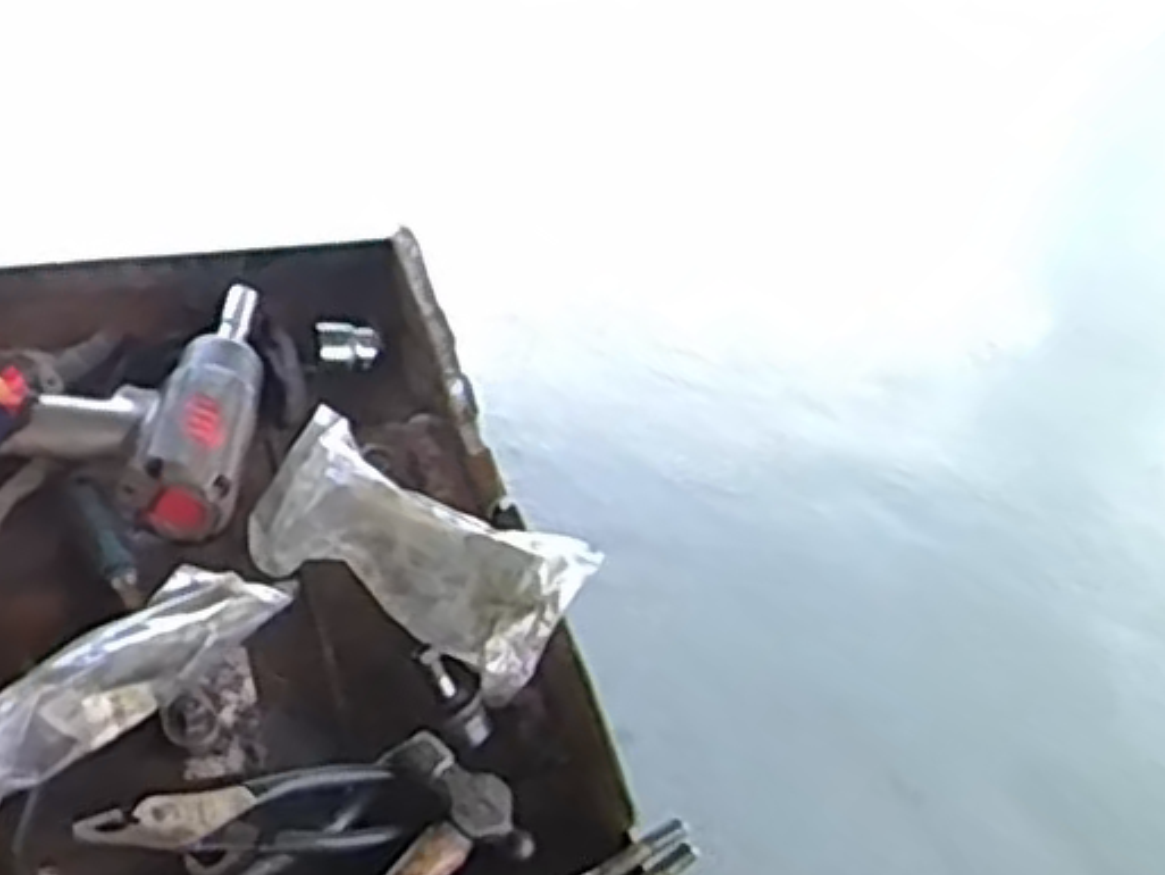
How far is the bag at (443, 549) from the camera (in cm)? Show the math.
Endpoints: (277, 474), (554, 633)
True size ≈ 20.5 cm
Size in pixels = sqrt((554 - 277)^2 + (633 - 474)^2) = 319 px
Focal length ≈ 1360 px
Depth = focal length * true size / size in pixels = 1360 * 20.5 / 319 = 87.4 cm
